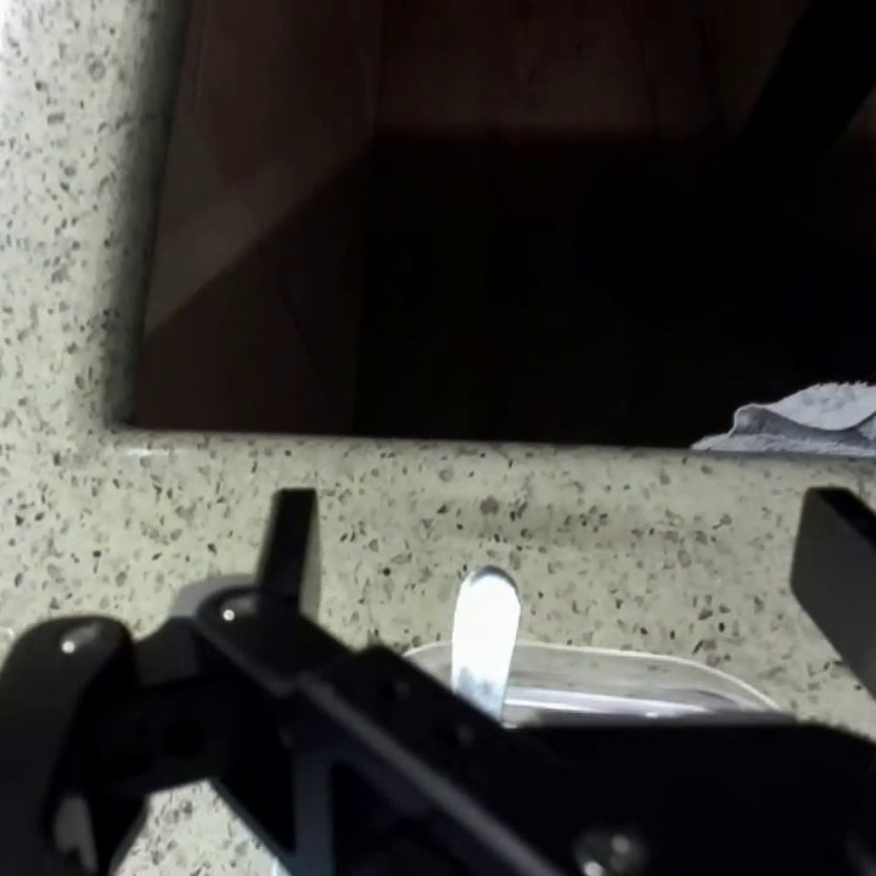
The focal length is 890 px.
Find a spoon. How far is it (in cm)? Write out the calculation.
Pixel: (484, 638)
Edge pixels: (452, 635), (514, 646)
Span in pixels = √((514 - 452)² + (646 - 635)²) = 63 px
Real span ≈ 1.4 cm
Distance = focal length × real span / span in pixels = 890 × 1.4 / 63 = 19.8 cm
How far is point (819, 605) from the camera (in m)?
0.154
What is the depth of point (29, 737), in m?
0.091
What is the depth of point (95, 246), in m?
0.307
